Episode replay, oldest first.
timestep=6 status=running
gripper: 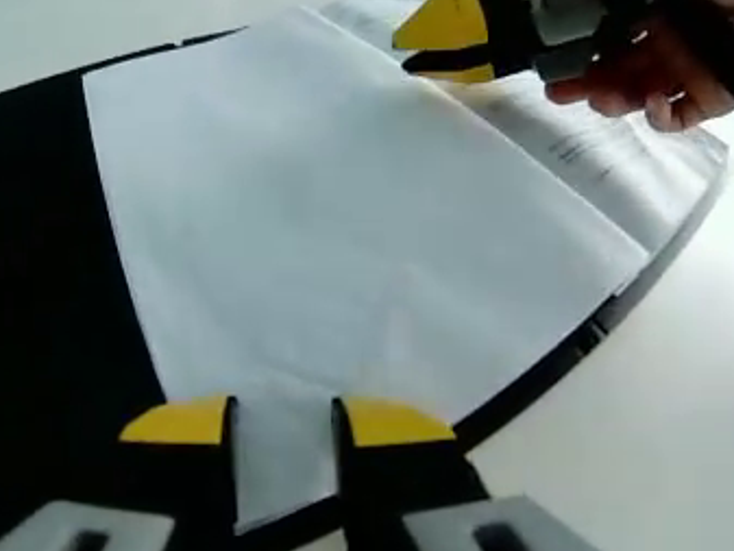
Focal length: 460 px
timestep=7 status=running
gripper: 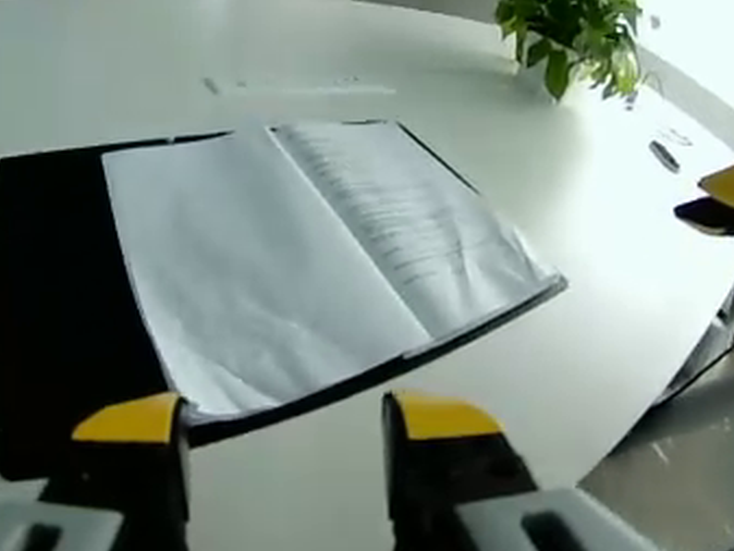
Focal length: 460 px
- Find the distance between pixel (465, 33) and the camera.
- 119.1 cm
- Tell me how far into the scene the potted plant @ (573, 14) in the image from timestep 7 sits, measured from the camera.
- 74.9 cm
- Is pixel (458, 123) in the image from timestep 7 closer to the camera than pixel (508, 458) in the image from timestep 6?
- No
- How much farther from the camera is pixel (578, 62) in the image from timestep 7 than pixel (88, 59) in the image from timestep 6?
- 53.4 cm
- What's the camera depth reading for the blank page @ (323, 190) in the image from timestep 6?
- 18.7 cm
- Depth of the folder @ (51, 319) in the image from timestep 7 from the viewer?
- 25.6 cm
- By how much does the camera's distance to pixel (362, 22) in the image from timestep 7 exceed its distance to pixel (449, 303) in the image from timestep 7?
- 59.7 cm
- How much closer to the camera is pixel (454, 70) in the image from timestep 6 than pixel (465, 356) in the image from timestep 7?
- 13.2 cm
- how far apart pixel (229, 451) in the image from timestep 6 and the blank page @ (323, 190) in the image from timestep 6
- 11.9 cm
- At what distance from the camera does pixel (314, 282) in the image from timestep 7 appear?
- 34.8 cm
